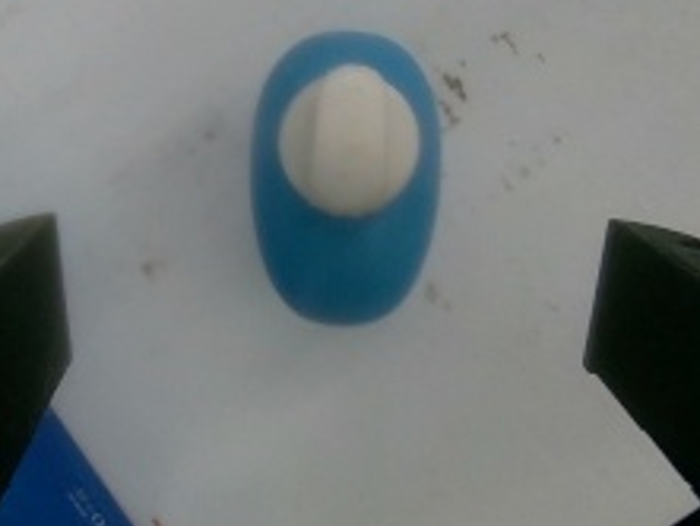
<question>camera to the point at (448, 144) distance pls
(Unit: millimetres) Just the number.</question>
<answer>348</answer>
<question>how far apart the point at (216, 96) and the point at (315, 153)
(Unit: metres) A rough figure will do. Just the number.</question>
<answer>0.20</answer>
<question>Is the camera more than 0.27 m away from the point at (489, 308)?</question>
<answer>yep</answer>
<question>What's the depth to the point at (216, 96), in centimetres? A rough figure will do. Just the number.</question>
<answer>34</answer>
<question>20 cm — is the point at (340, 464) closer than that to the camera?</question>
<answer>nope</answer>
